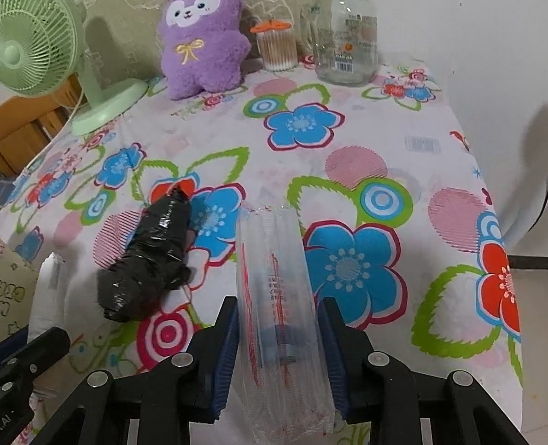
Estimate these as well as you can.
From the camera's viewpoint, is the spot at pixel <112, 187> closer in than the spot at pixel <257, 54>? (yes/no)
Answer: yes
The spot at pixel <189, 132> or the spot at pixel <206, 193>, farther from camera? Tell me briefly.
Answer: The spot at pixel <189, 132>, by depth.
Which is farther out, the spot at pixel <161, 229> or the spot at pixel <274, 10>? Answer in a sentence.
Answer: The spot at pixel <274, 10> is further away.
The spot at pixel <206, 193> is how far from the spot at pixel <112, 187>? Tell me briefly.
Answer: Approximately 5.1in.
